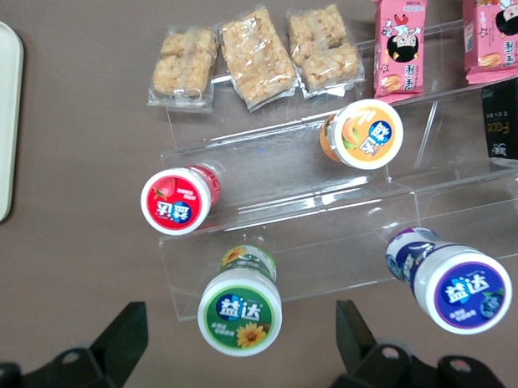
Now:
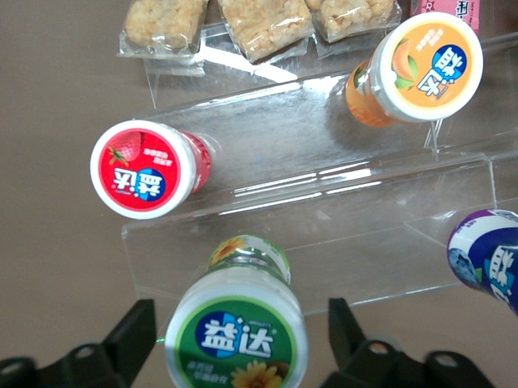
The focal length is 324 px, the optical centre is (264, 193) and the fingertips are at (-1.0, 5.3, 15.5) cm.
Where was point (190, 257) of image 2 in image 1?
[206, 259]
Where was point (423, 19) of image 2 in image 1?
[363, 104]
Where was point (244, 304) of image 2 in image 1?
[244, 290]
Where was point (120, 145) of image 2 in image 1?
[161, 186]
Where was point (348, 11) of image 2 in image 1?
[324, 71]
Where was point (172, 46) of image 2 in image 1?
[189, 96]
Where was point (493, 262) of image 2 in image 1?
[405, 265]
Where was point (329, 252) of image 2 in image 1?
[304, 255]
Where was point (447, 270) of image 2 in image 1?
[386, 268]
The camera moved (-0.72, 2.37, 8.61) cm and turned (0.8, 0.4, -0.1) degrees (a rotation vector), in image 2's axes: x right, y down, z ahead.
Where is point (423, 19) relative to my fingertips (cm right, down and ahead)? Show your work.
Same point in image 1: (363, 104)
Lens distortion: small
Without the rotation = (363, 104) rotated by (-0.8, -0.4, 0.1) degrees = (360, 109)
Shift in y = 109 − 19 = 90 px
Pixels from centre = 109 − 193 = -84 px
Depth = (focal length × move down − pixels from centre × move ahead) / shift = (324 × 2.37 − (-84) × 8.61) / 90 = (767.88 − (-723.24)) / 90 = 1491.12 / 90 = 16.6 cm
Right of the camera ≈ 8.3 cm
Down from the camera ≈ -9.1 cm
From the fingertips = (right, down, depth) − fingertips = (8.3, -9.1, 16.6) − (-1.0, 5.3, 15.5) = (9.3, -14.4, 1.1) cm
Is that point where the fingertips would close? no
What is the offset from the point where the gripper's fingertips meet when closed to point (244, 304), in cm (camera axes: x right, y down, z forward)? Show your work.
Same point in image 1: (244, 290)
Lens distortion: small, but the shift is too small to rely on once the turn is undone
Estimated depth ≈ 11.6 cm
Right of the camera = (x − centre x) × depth / focal length = (244 − 264) × 11.6 / 324 = -0.7 cm
Down from the camera = (y − centre y) × depth / focal length = (304 − 193) × 11.6 / 324 = 4.0 cm
From the fingertips = (right, down, depth) − fingertips = (-0.7, 4.0, 11.6) − (-1.0, 5.3, 15.5) = (0.3, -1.3, -3.9) cm
Is that point where the fingertips would close? no
